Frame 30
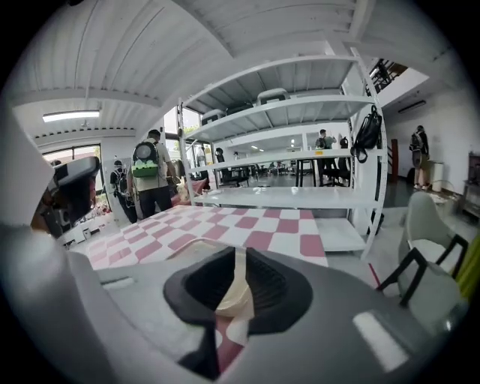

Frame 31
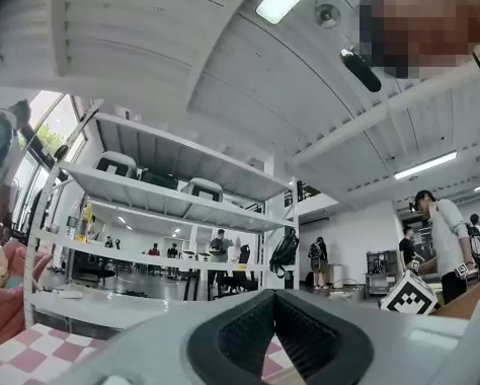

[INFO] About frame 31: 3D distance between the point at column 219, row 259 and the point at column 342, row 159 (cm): 396.0
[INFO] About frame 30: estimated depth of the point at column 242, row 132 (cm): 155.7
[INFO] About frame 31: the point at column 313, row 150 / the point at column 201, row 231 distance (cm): 699.7
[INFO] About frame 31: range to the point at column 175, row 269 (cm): 560.2
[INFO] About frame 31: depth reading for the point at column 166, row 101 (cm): 191.0
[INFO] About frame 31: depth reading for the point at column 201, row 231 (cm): 793.8
